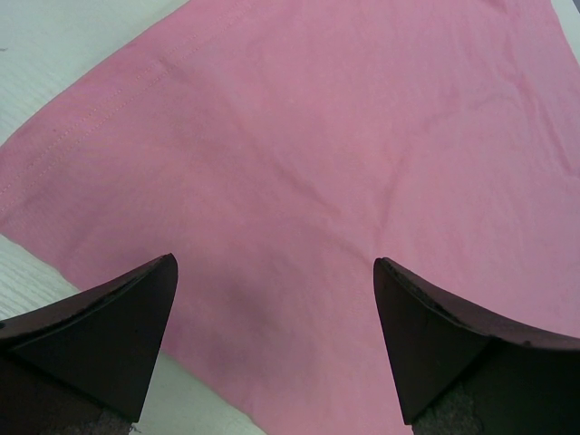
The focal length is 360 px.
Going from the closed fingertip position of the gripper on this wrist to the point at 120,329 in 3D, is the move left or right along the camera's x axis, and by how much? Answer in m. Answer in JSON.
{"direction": "left", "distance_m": 0.043}

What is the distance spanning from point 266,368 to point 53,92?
192 millimetres

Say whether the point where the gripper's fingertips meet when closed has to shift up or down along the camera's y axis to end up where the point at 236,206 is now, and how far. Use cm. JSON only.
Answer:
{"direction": "up", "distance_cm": 2.6}

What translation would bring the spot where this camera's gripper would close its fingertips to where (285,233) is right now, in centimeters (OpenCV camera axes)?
(0.3, -1.0, 7.8)

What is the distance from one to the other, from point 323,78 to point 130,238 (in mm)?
160

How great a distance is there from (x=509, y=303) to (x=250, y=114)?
286 millimetres

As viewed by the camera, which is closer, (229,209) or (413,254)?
(229,209)

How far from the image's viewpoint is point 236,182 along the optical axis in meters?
0.214

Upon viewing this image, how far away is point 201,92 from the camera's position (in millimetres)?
205

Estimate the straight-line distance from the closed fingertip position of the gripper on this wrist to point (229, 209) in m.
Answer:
0.073

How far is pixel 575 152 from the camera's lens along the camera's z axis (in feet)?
1.218

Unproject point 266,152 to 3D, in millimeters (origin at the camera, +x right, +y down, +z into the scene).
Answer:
(-13, -43, 223)

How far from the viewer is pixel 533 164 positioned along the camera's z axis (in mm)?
340

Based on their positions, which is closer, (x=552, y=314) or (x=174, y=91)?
(x=174, y=91)

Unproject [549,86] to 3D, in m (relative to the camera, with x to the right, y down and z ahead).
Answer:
(0.262, -0.135, 0.353)

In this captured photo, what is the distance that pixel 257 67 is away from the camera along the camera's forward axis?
0.723 ft

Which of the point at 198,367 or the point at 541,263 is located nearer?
the point at 198,367

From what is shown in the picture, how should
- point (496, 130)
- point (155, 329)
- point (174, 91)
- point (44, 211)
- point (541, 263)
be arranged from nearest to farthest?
point (155, 329), point (44, 211), point (174, 91), point (496, 130), point (541, 263)

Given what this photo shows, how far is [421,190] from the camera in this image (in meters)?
0.278

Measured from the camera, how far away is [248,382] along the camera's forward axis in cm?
21.6

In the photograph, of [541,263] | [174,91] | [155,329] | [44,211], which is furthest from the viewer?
[541,263]

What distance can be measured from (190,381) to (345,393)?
10.9 cm

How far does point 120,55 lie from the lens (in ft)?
0.614

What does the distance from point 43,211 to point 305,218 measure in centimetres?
14.5

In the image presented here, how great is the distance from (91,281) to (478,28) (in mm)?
357

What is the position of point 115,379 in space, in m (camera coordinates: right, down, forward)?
(-0.048, 0.044, 0.098)

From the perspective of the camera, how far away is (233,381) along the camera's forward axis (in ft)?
0.695
